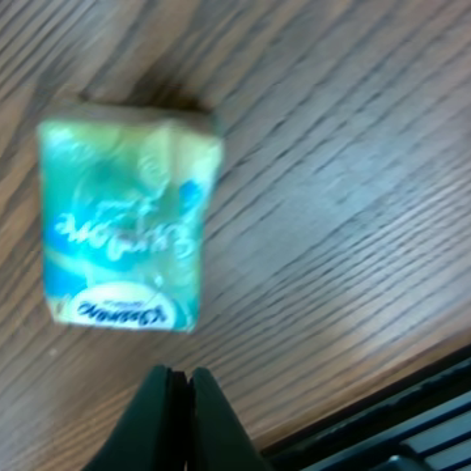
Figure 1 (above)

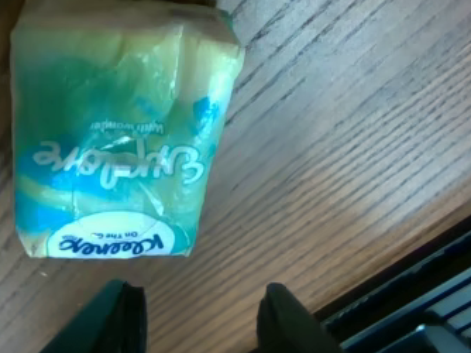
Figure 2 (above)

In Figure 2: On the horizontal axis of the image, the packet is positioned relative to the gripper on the left.
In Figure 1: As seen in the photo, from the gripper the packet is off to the left.
